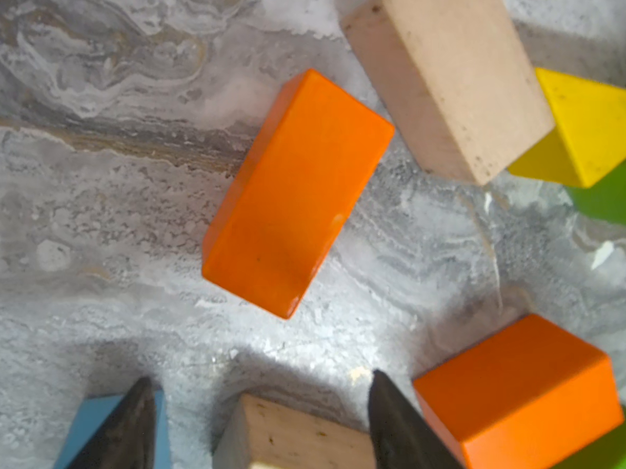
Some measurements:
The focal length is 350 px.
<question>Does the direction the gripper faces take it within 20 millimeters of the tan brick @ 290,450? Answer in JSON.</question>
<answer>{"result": false}</answer>
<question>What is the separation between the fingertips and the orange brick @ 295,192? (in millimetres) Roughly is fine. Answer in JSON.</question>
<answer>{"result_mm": 50}</answer>
